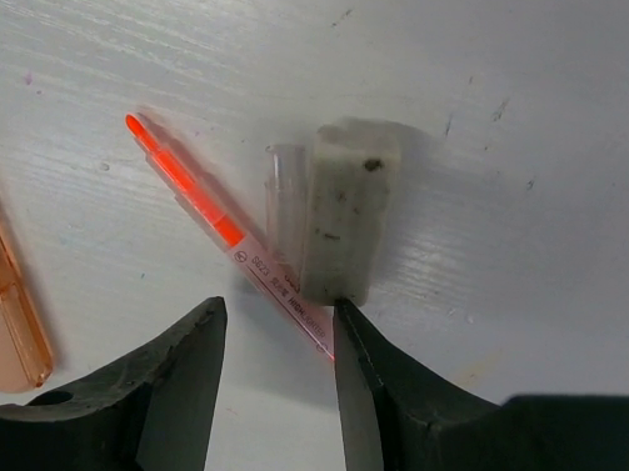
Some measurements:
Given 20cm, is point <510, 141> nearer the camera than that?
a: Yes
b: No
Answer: a
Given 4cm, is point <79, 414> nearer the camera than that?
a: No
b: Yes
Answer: a
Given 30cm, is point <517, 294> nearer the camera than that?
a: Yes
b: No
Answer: a
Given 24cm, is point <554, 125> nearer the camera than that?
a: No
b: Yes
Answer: b
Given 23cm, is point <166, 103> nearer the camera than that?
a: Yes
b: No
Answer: a
